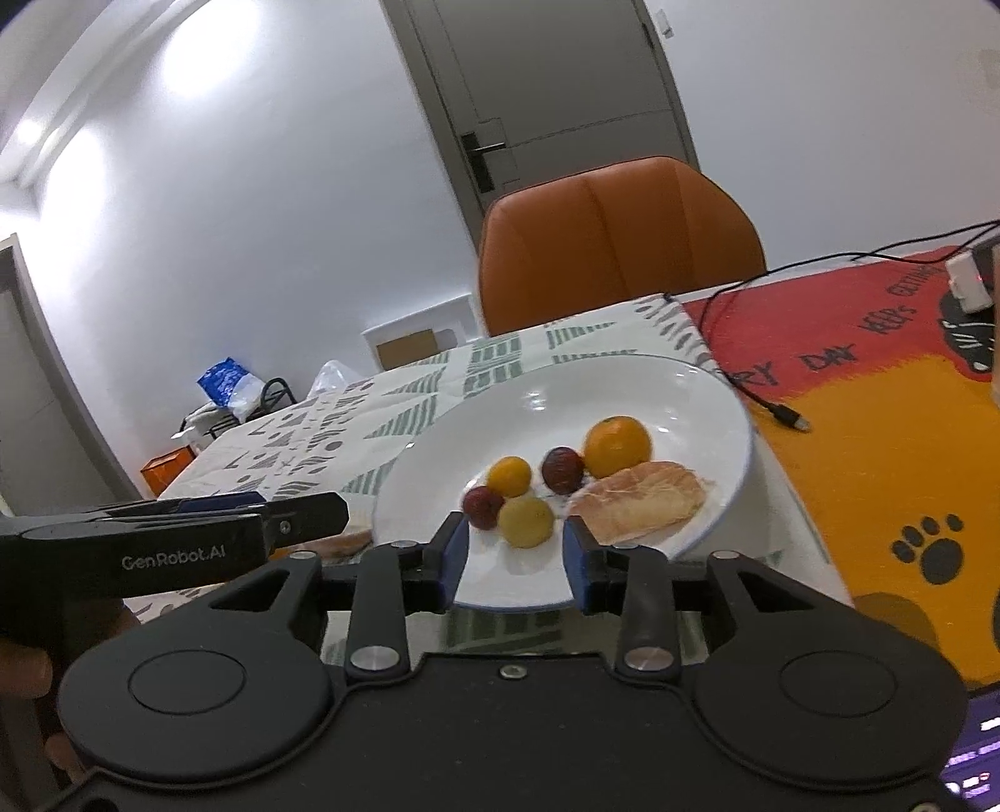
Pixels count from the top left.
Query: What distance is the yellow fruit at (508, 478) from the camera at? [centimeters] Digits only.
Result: 25.8
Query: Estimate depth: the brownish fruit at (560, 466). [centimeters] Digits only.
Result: 25.2
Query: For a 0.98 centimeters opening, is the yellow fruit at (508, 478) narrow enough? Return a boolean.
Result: false
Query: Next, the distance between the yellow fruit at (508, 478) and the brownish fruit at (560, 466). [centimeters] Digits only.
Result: 3.0
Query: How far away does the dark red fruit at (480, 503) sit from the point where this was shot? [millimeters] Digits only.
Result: 248
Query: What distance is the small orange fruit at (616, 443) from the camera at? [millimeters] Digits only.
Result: 238
